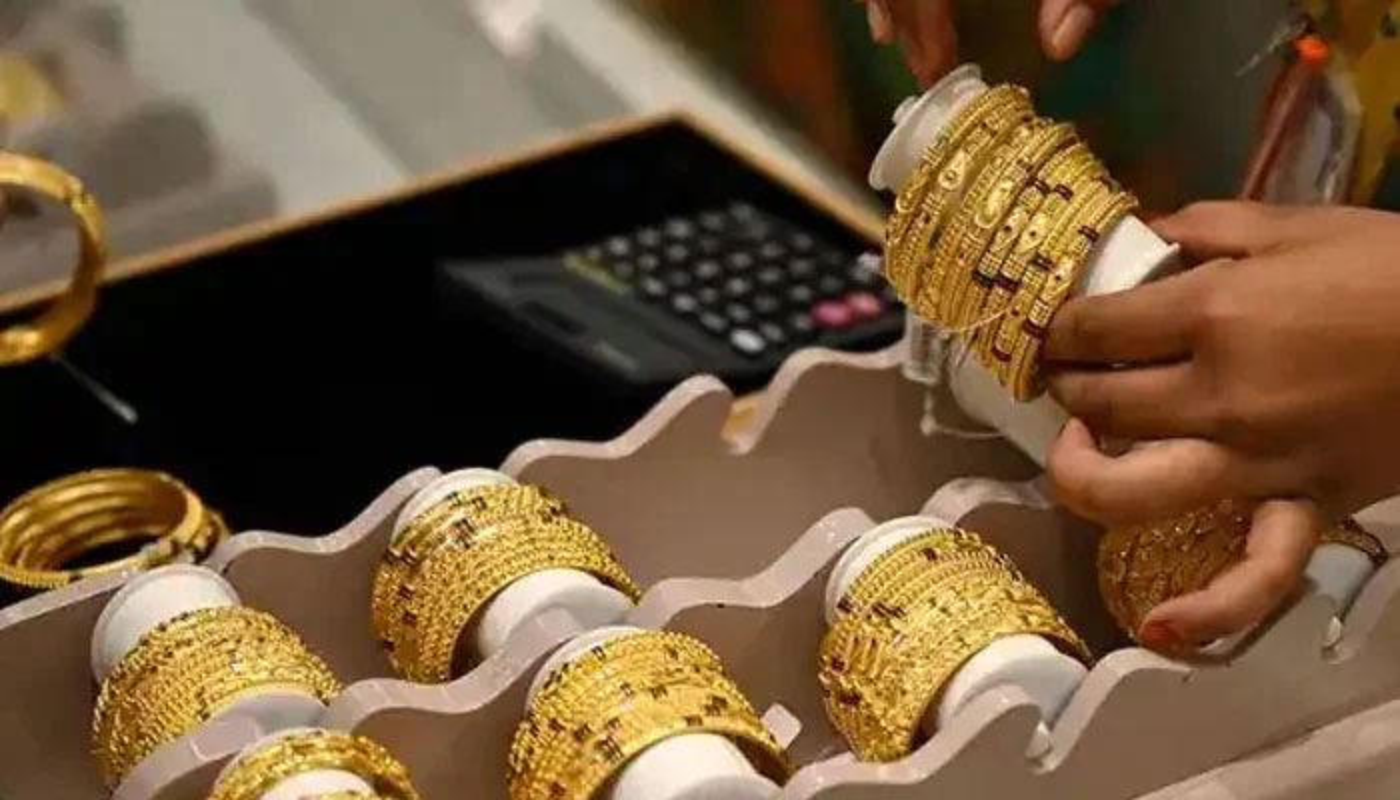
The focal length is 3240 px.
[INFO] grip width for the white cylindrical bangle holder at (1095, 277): 2.2in
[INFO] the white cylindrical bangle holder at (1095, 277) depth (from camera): 30.3in
